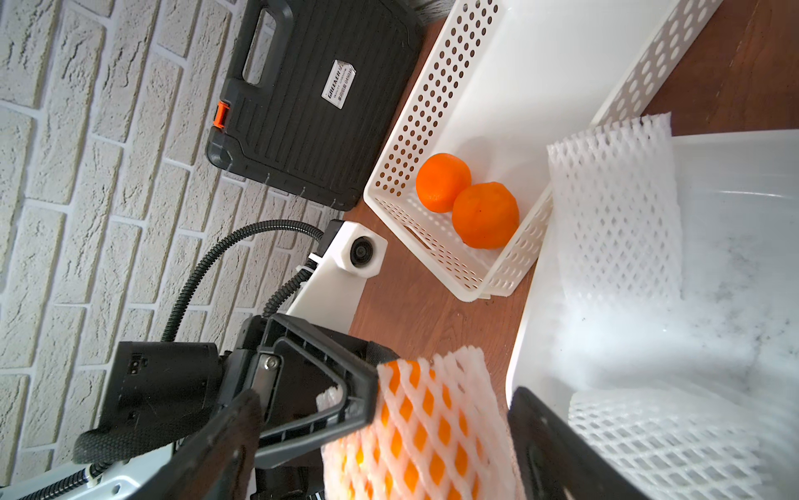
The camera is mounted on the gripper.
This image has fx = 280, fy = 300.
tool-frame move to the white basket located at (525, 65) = Right by 177 millimetres, then up by 120 millimetres, then forward by 357 millimetres.
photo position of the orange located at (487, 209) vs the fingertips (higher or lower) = Higher.
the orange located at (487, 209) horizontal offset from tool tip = Right by 106 millimetres.
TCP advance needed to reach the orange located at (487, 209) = 222 millimetres.
